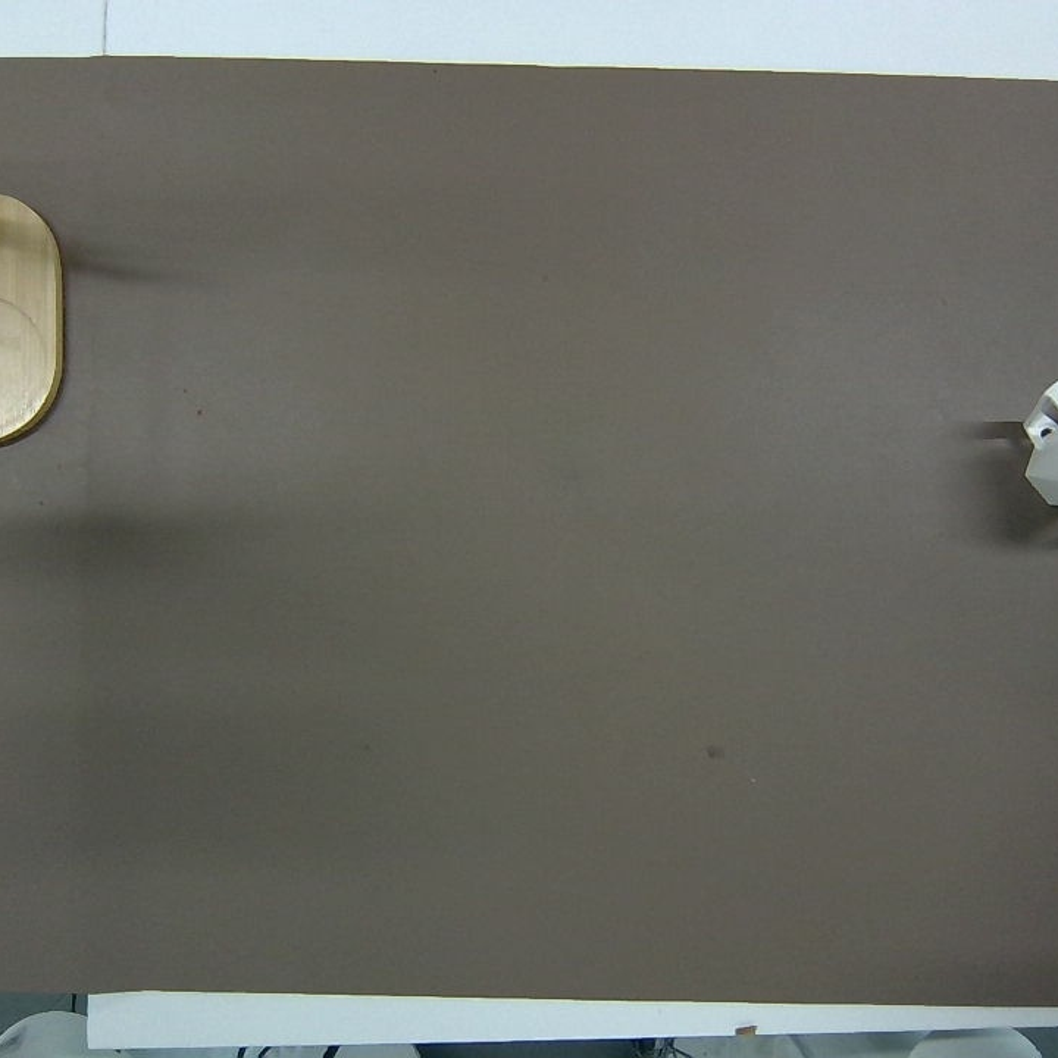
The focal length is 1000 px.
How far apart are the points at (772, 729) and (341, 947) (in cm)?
39.8
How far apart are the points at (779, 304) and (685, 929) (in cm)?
53.6
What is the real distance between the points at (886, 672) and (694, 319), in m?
0.34
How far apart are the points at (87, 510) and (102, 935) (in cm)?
34.9
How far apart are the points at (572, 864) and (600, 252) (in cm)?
52.4
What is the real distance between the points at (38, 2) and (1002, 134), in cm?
86.2
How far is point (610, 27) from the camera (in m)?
0.89
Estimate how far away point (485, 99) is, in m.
0.88
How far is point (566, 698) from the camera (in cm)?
84.2
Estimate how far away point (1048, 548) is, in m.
0.85
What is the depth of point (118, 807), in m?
0.83
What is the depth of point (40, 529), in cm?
84.6
